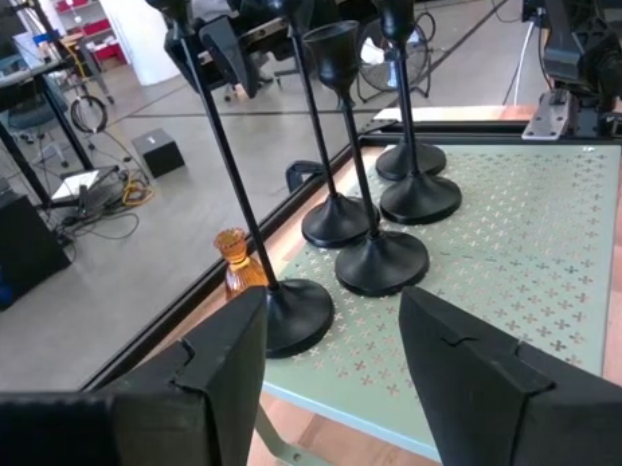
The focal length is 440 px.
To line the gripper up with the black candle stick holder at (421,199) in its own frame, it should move 92 mm right and 44 mm down.
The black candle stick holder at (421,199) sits 356 mm from the camera.
